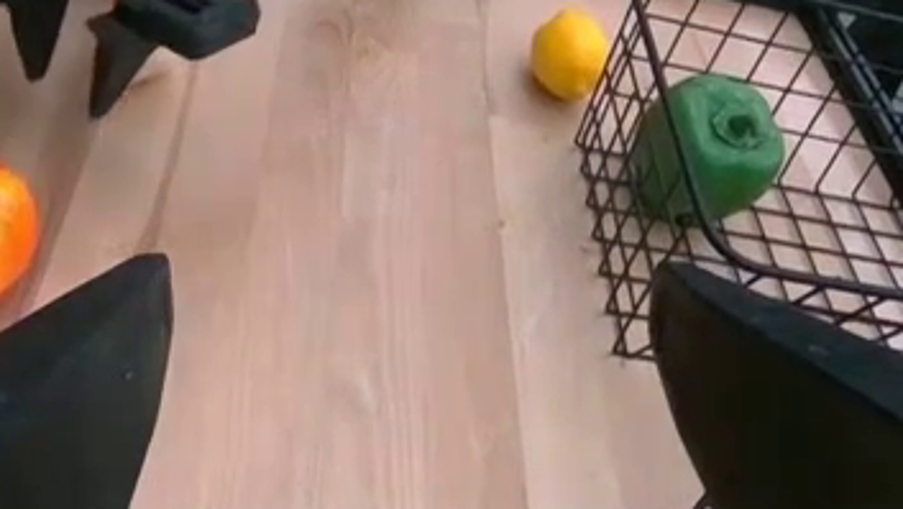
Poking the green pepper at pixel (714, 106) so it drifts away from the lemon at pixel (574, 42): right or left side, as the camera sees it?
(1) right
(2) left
(2)
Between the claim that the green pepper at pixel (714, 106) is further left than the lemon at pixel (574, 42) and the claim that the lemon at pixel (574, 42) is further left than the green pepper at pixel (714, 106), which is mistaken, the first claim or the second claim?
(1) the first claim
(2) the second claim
(1)
